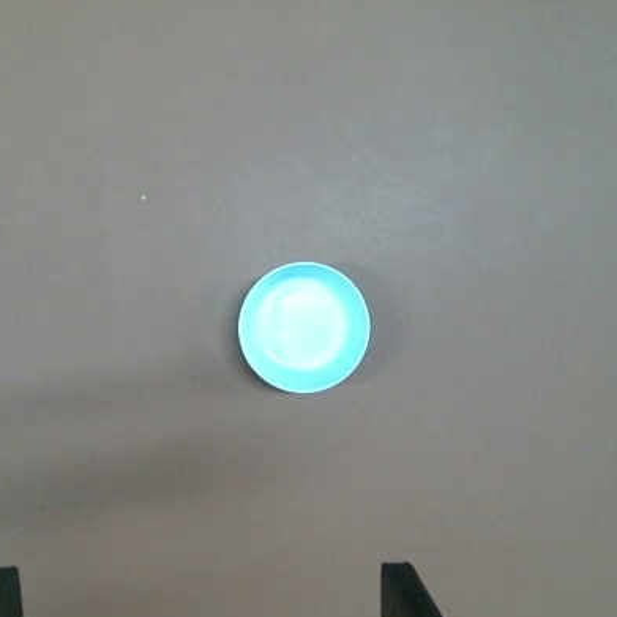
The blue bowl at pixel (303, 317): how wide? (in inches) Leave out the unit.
4.7

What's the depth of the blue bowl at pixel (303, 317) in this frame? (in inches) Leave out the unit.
23.0

